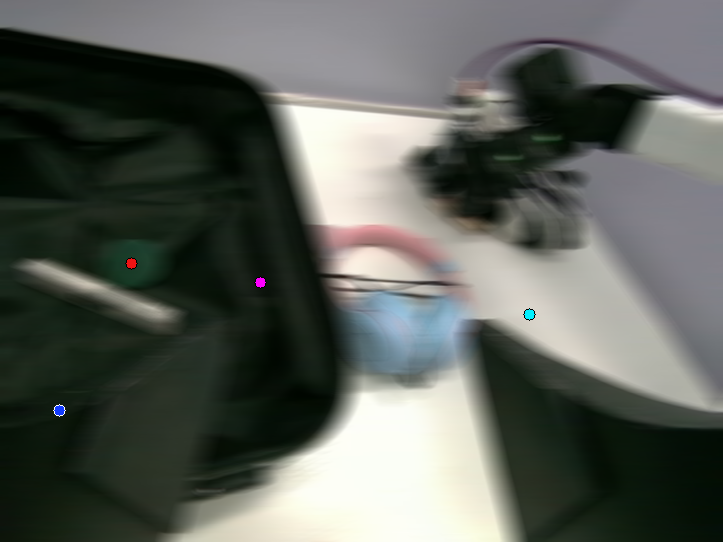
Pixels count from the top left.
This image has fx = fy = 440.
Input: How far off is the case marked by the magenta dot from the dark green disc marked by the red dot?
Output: 12.0 cm
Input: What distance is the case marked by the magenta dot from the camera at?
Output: 42.2 cm
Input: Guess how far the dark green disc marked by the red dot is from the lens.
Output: 41.1 cm
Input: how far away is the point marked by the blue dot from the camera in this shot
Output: 7.3 cm
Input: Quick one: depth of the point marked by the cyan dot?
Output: 62.1 cm
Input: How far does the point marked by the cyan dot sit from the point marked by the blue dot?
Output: 61.7 cm
